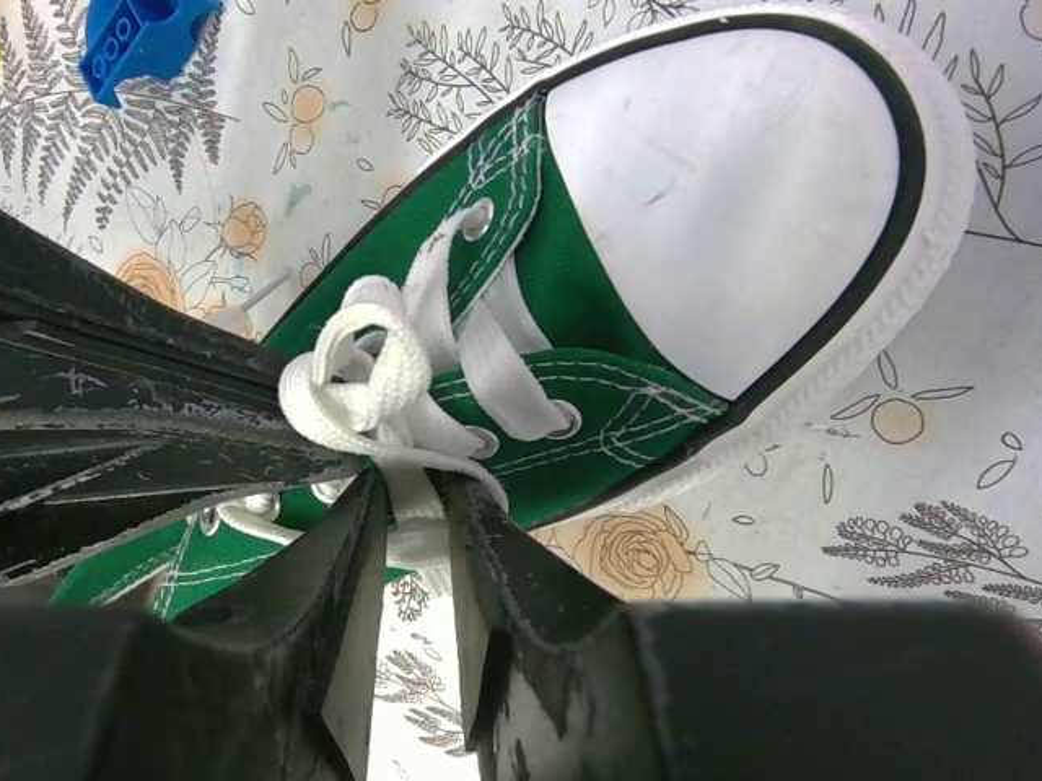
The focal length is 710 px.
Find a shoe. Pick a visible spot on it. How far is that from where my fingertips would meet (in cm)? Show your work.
Where the fingertips would meet: at (416, 485), depth ≈ 14.9 cm
Shoe: at (665, 251), depth ≈ 12.1 cm
Forward = object depth - fingertip depth = 12.1 - 14.9 = -2.8 cm
Right of the fingertips ≈ 4.3 cm
Down from the fingertips ≈ -4.4 cm
Distance = sqrt(forward^2 + right^2 + down^2) = sqrt((-2.8)^2 + 4.3^2 + (-4.4)^2) = 6.8 cm
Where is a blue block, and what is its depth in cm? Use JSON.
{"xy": [127, 49], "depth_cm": 21.9}
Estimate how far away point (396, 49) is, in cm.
19.2
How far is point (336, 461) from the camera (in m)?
0.14
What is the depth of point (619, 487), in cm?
14.3
